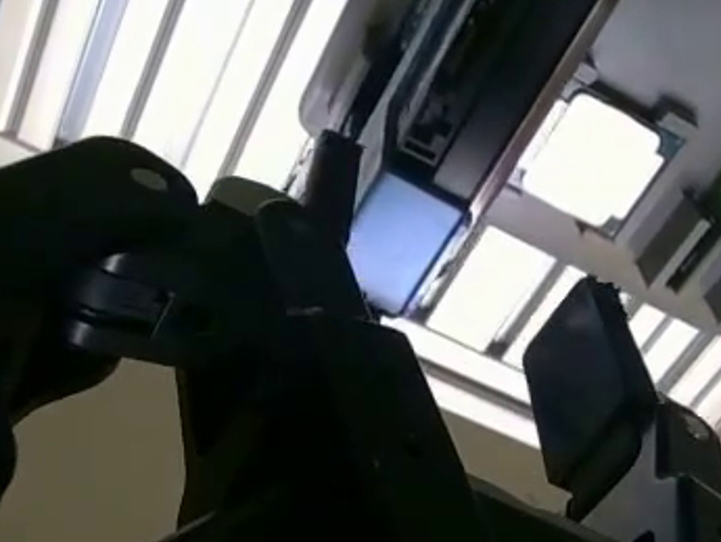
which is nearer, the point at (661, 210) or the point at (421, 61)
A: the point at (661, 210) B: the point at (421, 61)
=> B
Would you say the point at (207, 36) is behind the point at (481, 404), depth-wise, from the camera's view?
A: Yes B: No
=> B
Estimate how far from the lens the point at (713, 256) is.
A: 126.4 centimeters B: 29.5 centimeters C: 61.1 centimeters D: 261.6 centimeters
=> B
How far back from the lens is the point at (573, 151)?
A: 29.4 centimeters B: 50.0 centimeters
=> A
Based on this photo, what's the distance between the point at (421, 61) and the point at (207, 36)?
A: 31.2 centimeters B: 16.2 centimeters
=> B
